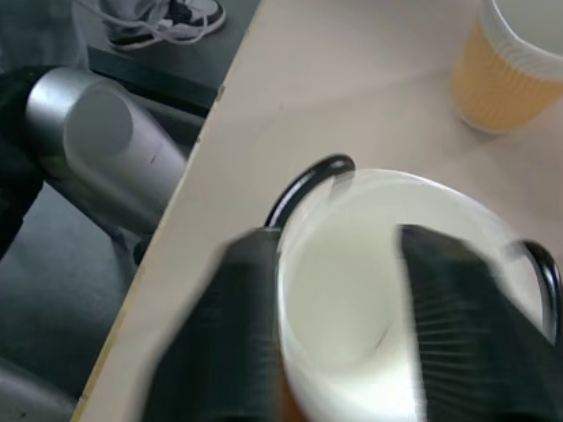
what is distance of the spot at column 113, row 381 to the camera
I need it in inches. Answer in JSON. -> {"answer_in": 10.2}
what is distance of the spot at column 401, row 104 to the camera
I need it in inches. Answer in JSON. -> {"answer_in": 12.8}
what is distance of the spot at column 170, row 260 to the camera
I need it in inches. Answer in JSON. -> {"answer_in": 11.0}
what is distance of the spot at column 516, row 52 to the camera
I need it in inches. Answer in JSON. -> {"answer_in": 9.9}
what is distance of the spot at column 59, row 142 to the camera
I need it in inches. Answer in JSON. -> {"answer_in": 17.1}
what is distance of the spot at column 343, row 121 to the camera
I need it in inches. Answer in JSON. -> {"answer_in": 12.4}
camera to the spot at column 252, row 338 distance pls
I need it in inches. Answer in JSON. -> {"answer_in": 2.7}
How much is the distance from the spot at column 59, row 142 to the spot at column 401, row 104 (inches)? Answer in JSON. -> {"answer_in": 10.9}
